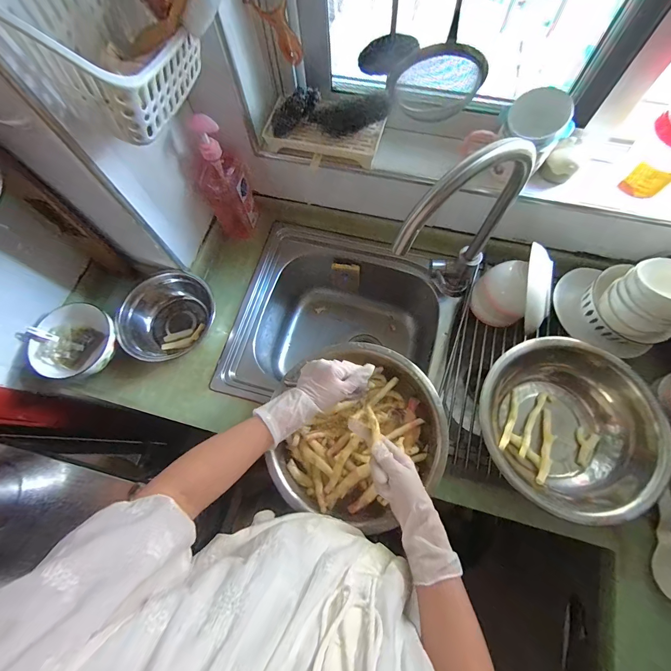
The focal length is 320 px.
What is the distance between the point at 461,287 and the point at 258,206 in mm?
505

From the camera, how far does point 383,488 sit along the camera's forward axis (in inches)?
17.72

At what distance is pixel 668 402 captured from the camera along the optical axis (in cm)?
52.7

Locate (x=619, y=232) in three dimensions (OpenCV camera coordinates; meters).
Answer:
(0.510, -0.184, 0.578)

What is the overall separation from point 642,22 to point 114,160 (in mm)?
763

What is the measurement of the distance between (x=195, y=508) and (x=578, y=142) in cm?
80.6

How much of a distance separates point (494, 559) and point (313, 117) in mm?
986

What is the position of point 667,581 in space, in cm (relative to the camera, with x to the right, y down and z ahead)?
(52.9, 39.2, 51.4)

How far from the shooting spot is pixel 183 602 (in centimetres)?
22.7

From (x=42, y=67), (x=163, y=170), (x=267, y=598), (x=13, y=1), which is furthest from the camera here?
(x=163, y=170)

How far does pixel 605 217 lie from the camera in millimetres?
578

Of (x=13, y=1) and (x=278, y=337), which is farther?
(x=278, y=337)

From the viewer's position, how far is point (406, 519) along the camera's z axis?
1.399 ft

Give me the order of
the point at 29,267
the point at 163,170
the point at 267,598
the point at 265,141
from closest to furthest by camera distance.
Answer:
the point at 267,598, the point at 163,170, the point at 265,141, the point at 29,267

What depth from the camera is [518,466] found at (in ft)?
1.890

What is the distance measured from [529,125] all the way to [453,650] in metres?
0.702

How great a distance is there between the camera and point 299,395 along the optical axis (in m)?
0.472

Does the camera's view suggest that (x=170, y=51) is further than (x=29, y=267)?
No

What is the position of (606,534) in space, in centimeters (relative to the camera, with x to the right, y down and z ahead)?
(48.1, 35.2, 57.1)

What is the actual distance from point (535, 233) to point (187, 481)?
2.446 ft

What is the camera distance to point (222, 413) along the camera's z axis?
0.624 metres

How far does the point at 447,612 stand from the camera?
36.6cm

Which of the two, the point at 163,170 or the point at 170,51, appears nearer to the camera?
the point at 170,51
